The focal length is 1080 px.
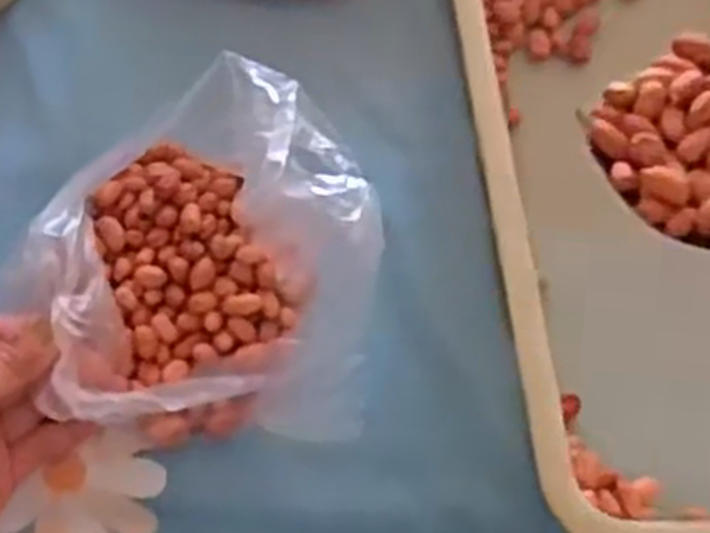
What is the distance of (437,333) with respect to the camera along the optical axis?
0.529 meters

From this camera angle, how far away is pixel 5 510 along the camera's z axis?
0.501 meters

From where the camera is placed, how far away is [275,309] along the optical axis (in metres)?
0.525

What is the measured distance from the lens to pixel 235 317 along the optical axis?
0.515 metres

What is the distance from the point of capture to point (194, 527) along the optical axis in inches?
20.20

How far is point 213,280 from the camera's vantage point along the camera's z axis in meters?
0.520

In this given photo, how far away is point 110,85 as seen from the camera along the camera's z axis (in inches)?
23.29

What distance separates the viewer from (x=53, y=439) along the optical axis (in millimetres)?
507

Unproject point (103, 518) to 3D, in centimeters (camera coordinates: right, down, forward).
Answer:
(-12.2, 12.2, 52.0)

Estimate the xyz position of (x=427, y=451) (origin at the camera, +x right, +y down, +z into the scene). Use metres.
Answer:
(0.028, 0.083, 0.524)

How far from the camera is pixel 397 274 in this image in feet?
1.789
